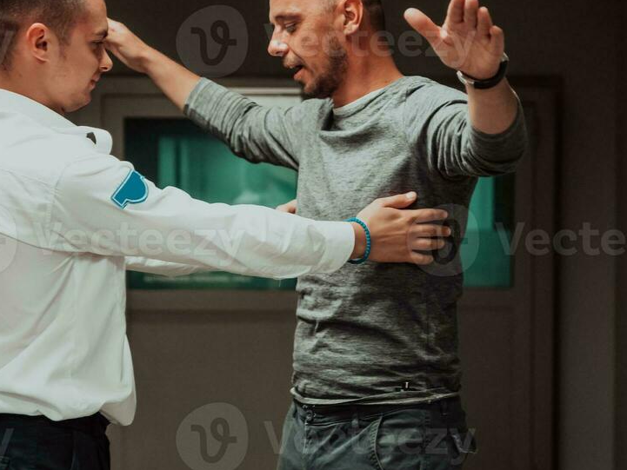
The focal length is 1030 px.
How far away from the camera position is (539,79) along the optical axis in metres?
4.76

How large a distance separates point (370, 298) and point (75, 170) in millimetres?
524

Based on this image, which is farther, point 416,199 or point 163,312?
point 163,312

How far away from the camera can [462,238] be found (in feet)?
5.60

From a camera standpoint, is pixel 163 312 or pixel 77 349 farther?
pixel 163 312

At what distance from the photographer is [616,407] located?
4779 mm

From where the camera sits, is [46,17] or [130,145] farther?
[130,145]

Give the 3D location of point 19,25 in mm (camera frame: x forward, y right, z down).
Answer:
(1532, -438, -312)

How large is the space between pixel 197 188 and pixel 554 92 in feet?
5.43

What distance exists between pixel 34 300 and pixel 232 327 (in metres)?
3.08

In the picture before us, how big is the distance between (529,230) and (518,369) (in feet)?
2.04

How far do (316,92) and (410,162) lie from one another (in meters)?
0.23

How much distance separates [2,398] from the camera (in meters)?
1.45

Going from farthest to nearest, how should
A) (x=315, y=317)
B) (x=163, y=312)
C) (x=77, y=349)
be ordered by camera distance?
(x=163, y=312)
(x=315, y=317)
(x=77, y=349)

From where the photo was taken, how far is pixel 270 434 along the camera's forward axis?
4513mm

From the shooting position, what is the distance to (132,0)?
472 cm

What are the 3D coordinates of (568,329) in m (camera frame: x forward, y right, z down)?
(4.83, 1.18, 0.44)

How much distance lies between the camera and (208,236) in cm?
150

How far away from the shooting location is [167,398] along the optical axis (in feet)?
14.7

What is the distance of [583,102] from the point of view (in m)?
4.83

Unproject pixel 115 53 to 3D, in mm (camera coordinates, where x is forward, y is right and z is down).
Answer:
(2014, -387, -354)

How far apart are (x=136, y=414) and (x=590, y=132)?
2.43m

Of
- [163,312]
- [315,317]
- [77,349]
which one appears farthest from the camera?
[163,312]
